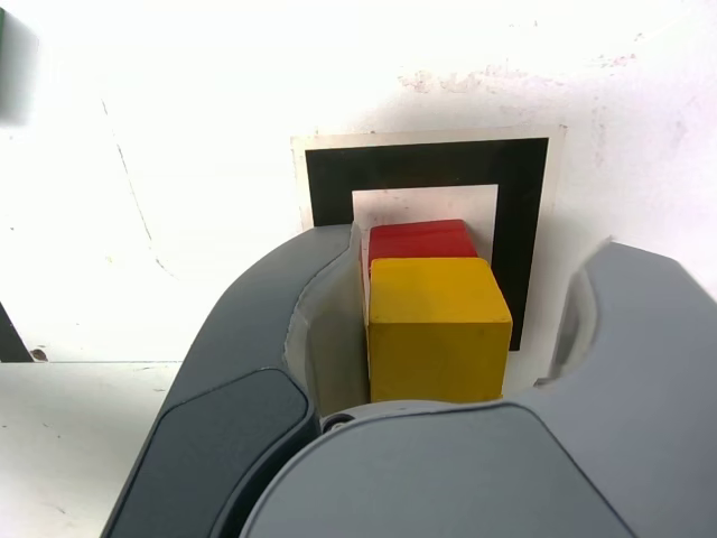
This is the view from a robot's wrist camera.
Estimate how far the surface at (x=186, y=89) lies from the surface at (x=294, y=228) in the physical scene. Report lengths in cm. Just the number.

7.0

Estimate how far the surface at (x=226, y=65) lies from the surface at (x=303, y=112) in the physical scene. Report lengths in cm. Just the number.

3.3

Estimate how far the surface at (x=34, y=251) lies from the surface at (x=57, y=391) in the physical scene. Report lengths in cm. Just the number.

9.4

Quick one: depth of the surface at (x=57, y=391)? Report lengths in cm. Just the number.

25.5

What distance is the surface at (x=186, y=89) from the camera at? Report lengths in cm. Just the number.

17.1

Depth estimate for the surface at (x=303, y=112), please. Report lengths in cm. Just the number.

17.3

